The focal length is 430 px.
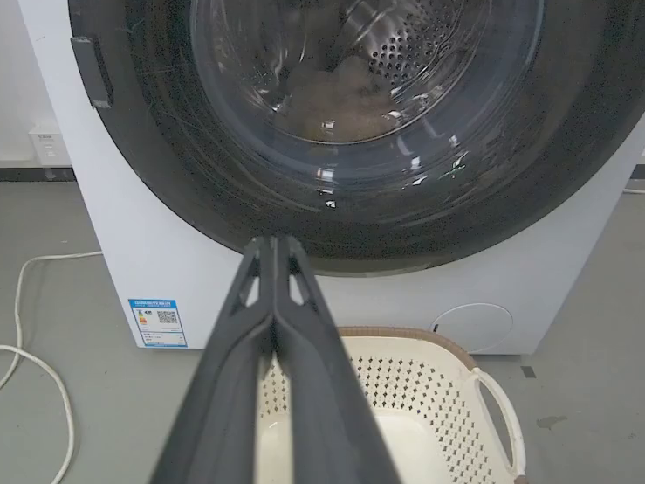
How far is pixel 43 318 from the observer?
72.9 cm

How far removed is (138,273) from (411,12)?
44.2 cm

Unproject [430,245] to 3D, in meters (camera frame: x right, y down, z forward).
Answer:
(0.113, 0.004, 0.463)

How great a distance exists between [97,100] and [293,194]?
21.0 centimetres

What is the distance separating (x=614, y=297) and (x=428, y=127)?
59.1 centimetres

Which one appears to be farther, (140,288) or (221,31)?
(140,288)

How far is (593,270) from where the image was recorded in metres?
0.869

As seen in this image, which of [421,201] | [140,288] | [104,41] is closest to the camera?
[104,41]

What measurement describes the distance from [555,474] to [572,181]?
1.302ft

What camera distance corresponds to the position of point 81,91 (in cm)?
38.6

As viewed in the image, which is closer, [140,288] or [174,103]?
[174,103]

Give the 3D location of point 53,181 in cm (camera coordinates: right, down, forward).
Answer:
(-73.6, -16.5, 109.2)

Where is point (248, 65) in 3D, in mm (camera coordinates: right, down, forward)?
(-74, -177, 415)

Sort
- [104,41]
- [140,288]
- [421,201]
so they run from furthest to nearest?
[140,288], [421,201], [104,41]

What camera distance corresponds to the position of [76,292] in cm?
78.0

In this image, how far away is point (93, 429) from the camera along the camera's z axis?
0.581 meters

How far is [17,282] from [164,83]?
2.184 feet

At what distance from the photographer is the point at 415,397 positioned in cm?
59.5

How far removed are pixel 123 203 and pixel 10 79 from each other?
75.3 centimetres

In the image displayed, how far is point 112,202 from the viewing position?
47.4 cm

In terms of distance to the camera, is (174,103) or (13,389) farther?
(13,389)

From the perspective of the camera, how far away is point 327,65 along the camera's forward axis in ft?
1.407

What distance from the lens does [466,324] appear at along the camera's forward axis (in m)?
0.626
